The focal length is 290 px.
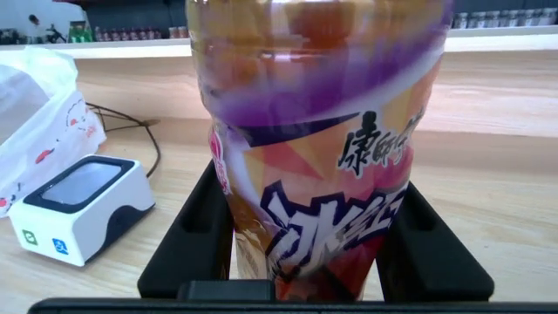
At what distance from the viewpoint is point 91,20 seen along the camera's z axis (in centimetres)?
207.6

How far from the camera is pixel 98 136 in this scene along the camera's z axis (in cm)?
48.3

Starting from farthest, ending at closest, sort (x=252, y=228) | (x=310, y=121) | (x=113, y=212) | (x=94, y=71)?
(x=94, y=71) > (x=113, y=212) > (x=252, y=228) > (x=310, y=121)

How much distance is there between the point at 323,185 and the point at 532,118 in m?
0.54

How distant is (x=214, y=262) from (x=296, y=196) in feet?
0.09

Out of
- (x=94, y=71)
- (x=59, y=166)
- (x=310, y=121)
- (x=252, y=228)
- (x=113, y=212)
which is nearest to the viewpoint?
(x=310, y=121)

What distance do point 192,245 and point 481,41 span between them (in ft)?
1.31

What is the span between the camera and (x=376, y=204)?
74mm

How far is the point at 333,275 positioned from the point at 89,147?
493mm

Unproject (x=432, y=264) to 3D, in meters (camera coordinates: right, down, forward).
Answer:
(0.039, 0.027, 0.070)

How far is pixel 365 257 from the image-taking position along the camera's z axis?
0.09m

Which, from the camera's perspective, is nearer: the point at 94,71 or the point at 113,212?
the point at 113,212

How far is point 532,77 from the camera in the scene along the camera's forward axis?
41.3cm

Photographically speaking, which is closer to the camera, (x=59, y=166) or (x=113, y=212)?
(x=113, y=212)

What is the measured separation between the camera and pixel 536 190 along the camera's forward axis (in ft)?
1.14

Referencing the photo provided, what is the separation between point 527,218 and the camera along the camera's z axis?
312 millimetres

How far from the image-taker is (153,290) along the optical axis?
0.07 metres

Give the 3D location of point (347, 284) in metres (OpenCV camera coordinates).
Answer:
(0.022, 0.039, 0.087)

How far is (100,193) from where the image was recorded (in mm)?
297

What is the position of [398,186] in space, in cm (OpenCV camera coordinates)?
(3.3, 0.8, 7.5)

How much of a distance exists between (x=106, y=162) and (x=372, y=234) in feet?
1.16

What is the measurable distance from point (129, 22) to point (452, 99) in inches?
88.78

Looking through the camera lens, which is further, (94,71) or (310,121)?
(94,71)
